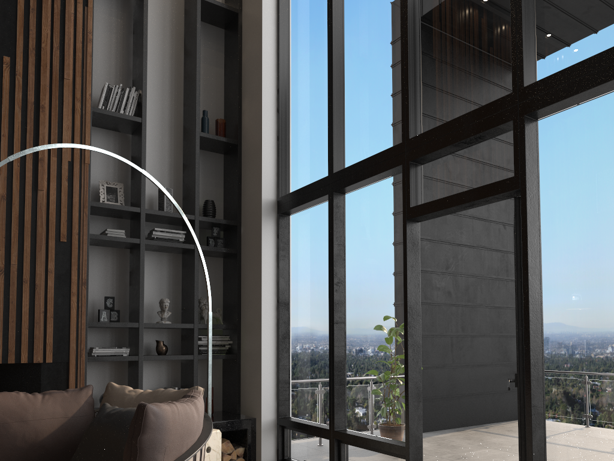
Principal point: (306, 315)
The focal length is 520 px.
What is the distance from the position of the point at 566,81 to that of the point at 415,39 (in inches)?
52.8

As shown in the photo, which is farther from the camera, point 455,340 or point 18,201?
point 455,340

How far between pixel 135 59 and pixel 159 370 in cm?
294

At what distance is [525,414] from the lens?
2850 mm

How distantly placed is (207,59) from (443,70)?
300cm

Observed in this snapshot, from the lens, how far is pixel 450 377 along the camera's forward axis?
23.1 ft

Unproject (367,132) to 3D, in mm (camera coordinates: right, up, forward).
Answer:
(466, 1417, 4054)

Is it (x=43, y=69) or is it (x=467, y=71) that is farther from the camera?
(x=43, y=69)

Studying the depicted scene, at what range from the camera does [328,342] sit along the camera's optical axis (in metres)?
4.22

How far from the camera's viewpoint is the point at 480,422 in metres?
7.35

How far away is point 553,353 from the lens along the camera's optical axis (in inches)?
108

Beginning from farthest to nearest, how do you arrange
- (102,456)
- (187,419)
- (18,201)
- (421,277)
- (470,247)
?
(470,247) > (421,277) > (18,201) > (102,456) > (187,419)

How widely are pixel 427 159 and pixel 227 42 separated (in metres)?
3.20

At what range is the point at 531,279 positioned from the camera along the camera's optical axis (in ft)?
9.09

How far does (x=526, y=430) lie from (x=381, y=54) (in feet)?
9.47

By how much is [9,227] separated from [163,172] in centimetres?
163

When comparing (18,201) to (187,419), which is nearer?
(187,419)

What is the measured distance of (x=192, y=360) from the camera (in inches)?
193

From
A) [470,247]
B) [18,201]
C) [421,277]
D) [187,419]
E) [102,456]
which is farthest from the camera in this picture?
[470,247]

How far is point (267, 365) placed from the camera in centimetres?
484

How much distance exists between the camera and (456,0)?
3.35 metres

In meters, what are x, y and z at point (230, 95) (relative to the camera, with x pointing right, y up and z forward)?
(-0.79, 2.27, 5.42)

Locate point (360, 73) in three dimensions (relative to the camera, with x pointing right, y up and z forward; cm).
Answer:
(42, 191, 414)
